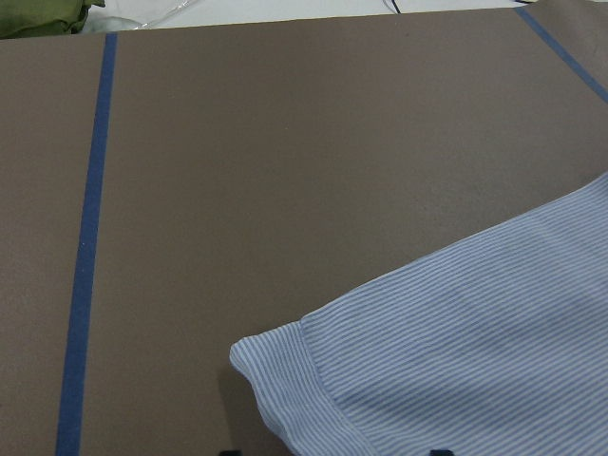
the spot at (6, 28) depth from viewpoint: 522 millimetres
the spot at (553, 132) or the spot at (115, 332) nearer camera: the spot at (115, 332)
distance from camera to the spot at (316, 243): 262 millimetres
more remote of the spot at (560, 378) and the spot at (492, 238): the spot at (492, 238)
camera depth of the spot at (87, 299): 233 millimetres
